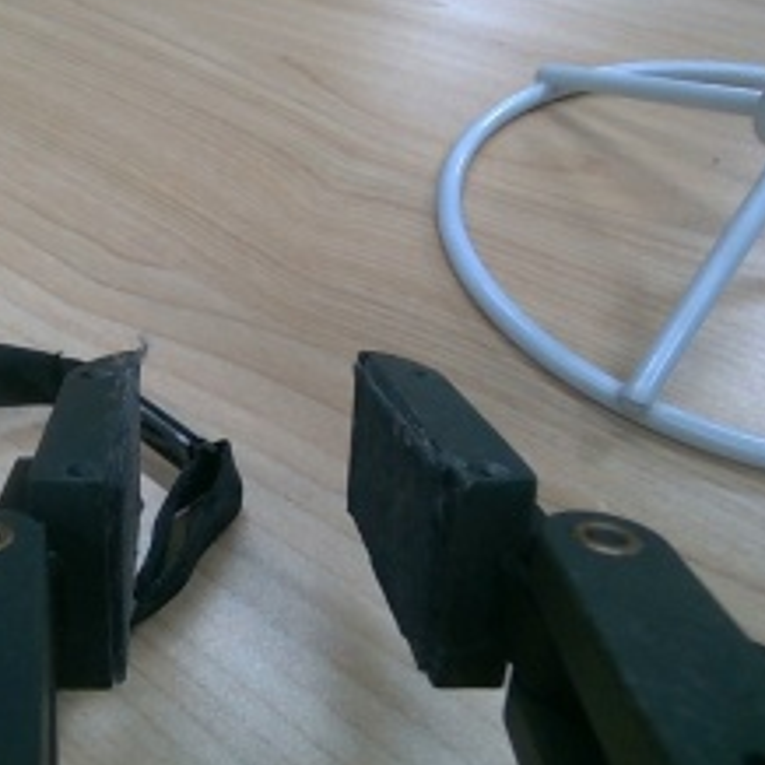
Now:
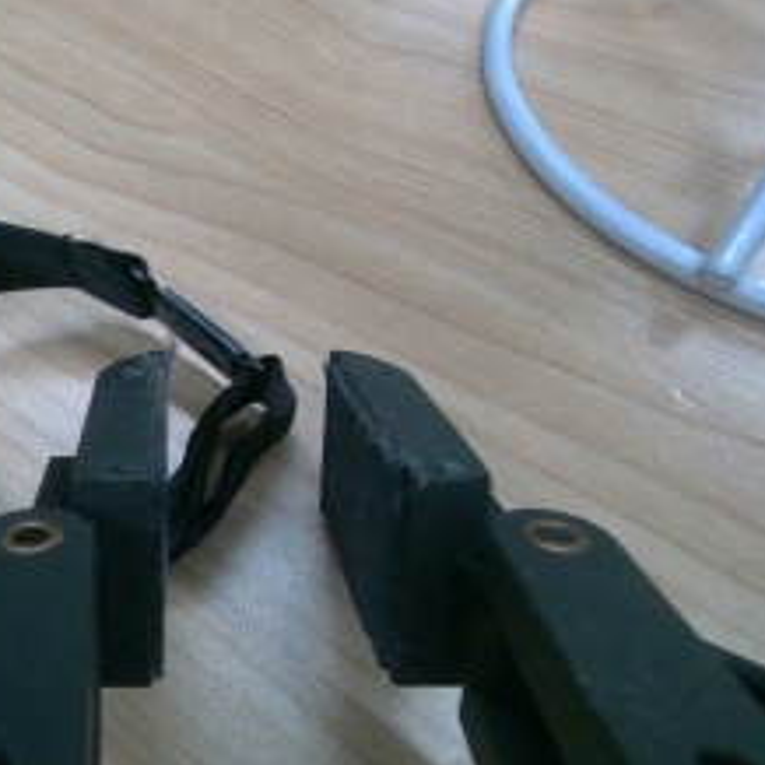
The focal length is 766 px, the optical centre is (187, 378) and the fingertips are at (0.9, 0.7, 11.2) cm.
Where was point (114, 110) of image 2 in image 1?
[115, 247]
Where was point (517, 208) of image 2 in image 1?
[465, 339]
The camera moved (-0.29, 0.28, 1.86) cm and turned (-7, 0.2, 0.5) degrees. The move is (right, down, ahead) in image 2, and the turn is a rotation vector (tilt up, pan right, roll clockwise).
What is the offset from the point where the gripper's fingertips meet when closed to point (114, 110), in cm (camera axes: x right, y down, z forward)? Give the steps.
Match in image 1: (115, 247)
Lens distortion: small
Corrected for the turn = (115, 247) rotated by (7, -0.2, -0.5) degrees = (109, 149)
Parallax in y = 149 − 110 = 39 px
Pixels from centre = 149 − 378 = -229 px
Depth = (focal length × move down − pixels from centre × move ahead) / parallax = (766 × 0.28 − (-229) × 1.86) / 39 = (214.48 − (-425.94)) / 39 = 640.42 / 39 = 16.4 cm
Right of the camera = (x − centre x) × depth / focal length = (114 − 187) × 16.4 / 766 = -1.6 cm
Down from the camera = (y − centre y) × depth / focal length = (110 − 378) × 16.4 / 766 = -5.7 cm
Offset = (right, down, depth) − fingertips = (-1.6, -5.7, 16.4) − (0.9, 0.7, 11.2) = (-2.5, -6.4, 5.2) cm
Would closing now pinch that exact spot? no
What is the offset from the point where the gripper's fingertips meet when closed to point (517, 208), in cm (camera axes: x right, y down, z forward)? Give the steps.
Match in image 1: (465, 339)
Lens distortion: small
Corrected for the turn = (465, 339) rotated by (7, -0.2, -0.5) degrees = (465, 242)
Parallax in x = 465 − 517 = -52 px
Pixels from centre = 465 − 187 = 278 px
Depth = (focal length × move right − pixels from centre × move ahead) / parallax = (766 × (-0.29) − 278 × 1.86) / (-52) = (-222.14 − 517.08) / (-52) = -739.22 / (-52) = 14.2 cm
Right of the camera = (x − centre x) × depth / focal length = (517 − 187) × 14.2 / 766 = 6.1 cm
Down from the camera = (y − centre y) × depth / focal length = (208 − 378) × 14.2 / 766 = -3.2 cm
Offset = (right, down, depth) − fingertips = (6.1, -3.2, 14.2) − (0.9, 0.7, 11.2) = (5.2, -3.9, 3.0) cm
Would closing now pinch that exact spot? no
